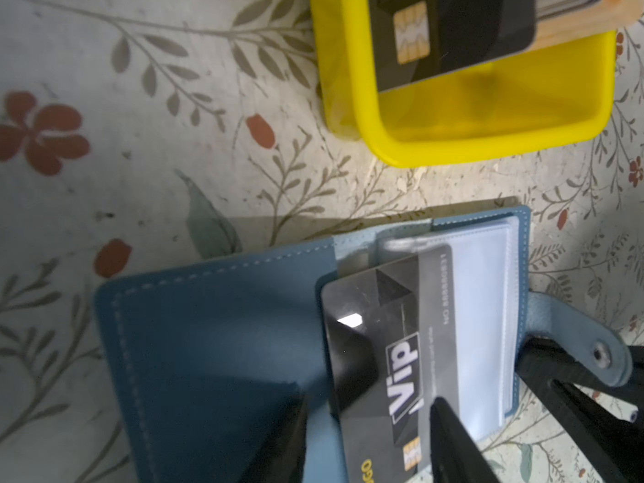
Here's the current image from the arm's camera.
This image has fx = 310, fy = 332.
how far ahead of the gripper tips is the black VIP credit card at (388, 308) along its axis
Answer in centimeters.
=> 2.3 cm
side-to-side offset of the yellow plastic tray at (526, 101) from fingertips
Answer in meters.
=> Right by 0.061 m
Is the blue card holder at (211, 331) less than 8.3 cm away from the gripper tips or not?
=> Yes
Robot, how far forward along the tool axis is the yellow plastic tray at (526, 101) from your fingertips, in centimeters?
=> 6.4 cm
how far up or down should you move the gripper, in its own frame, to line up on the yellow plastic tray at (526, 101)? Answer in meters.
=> Up by 0.079 m
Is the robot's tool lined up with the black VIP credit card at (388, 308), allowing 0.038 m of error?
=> Yes
